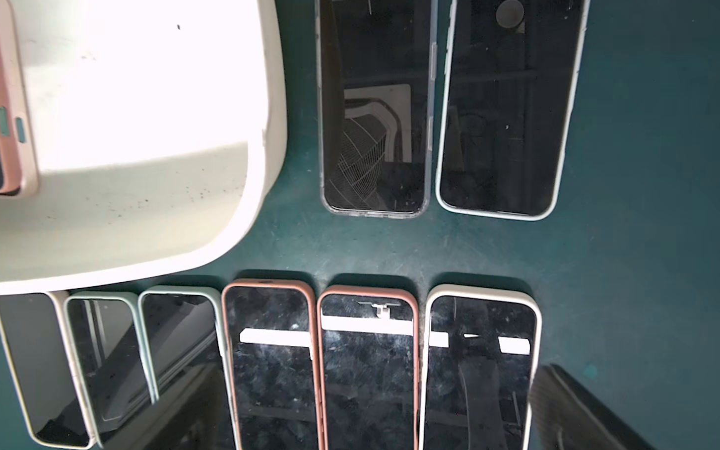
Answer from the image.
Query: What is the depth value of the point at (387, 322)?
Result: Approximately 24.9 centimetres.
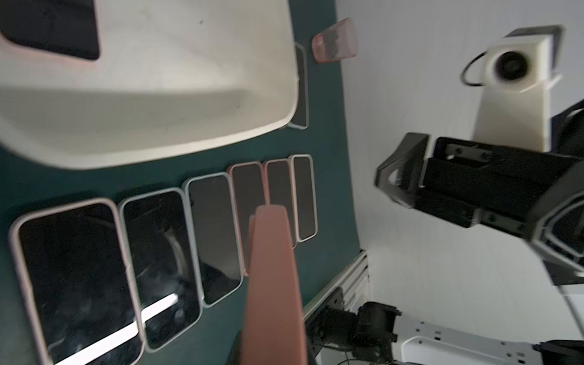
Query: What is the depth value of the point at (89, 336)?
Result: Approximately 23.6 centimetres.
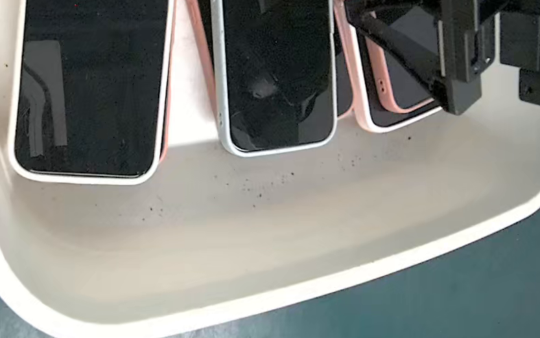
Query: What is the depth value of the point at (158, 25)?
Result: Approximately 21.7 centimetres.
